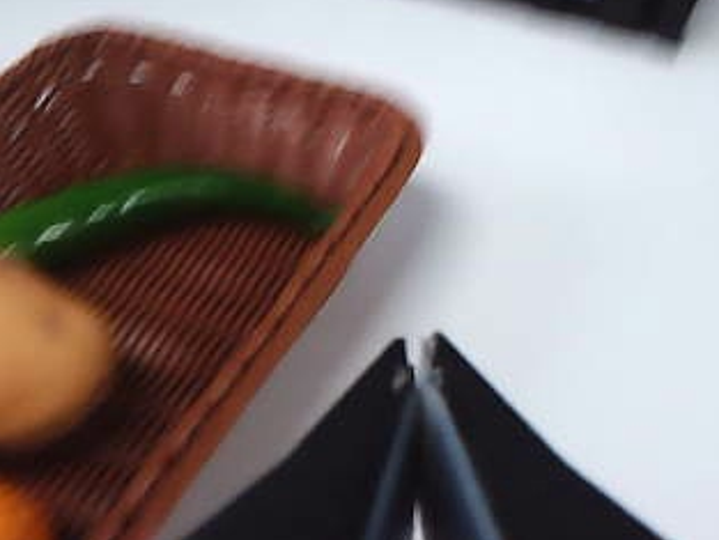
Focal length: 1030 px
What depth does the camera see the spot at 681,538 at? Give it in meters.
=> Close to 0.369 meters.
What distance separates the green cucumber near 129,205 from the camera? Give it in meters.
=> It's roughly 0.437 meters from the lens.
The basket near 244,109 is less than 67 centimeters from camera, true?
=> yep
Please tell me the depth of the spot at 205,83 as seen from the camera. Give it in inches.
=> Depth: 18.7 inches.
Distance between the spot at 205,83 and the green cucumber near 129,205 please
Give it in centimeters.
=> I'd say 7.5 centimeters.
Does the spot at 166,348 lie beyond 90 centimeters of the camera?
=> nope
